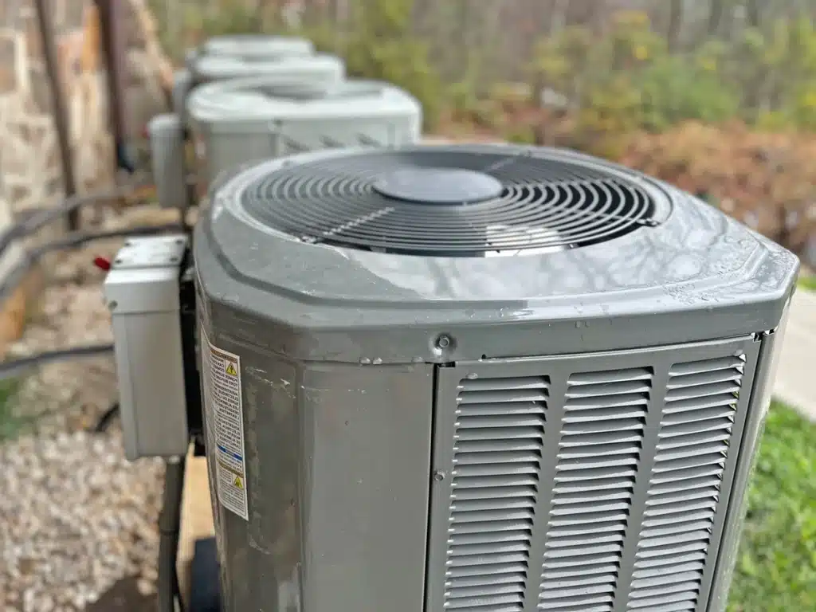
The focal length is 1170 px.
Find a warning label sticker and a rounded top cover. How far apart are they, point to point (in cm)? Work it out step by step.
Warning label sticker: pixel (225, 423), depth ~ 136.1 cm
Rounded top cover: pixel (480, 256), depth ~ 141.2 cm
Difference in the image plane ~ 36.1 cm
Depth difference = 141.2 - 136.1 = 5.1 cm
Total distance = sqrt(difference in the image plane**2 + depth difference**2) = sqrt(36.1**2 + 5.1**2) = 36.5 cm
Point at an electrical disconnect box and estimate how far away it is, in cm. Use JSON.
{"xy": [148, 344], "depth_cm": 158.4}
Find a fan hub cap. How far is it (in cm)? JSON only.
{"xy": [439, 186], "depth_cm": 165.7}
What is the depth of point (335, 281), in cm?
131.8
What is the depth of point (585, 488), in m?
1.345
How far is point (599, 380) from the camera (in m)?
1.303
